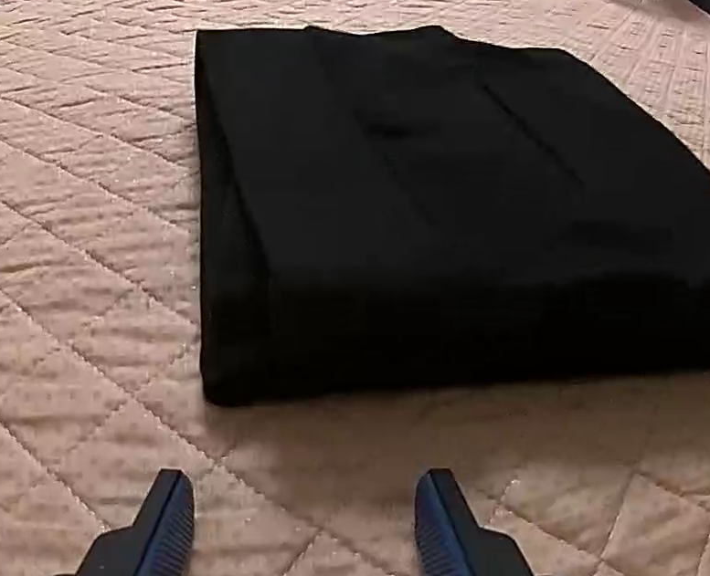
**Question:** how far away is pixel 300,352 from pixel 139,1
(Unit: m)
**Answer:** They're about 0.389 meters apart.

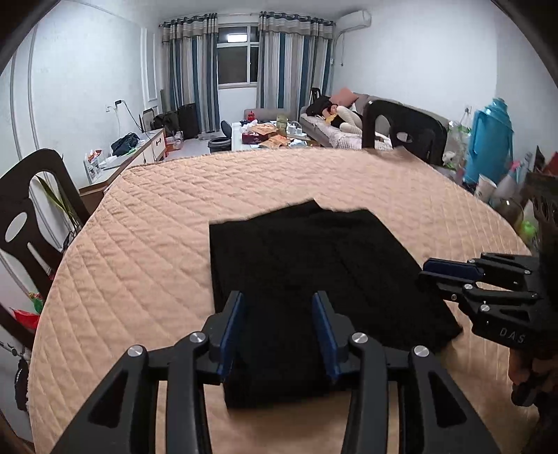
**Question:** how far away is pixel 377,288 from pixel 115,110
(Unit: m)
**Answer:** They're about 2.632 meters apart.

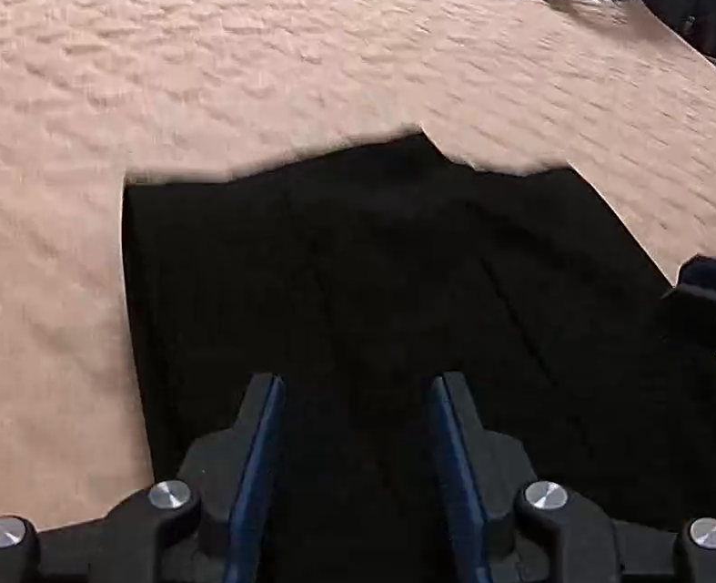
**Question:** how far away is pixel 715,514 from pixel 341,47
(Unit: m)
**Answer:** They're about 0.332 meters apart.

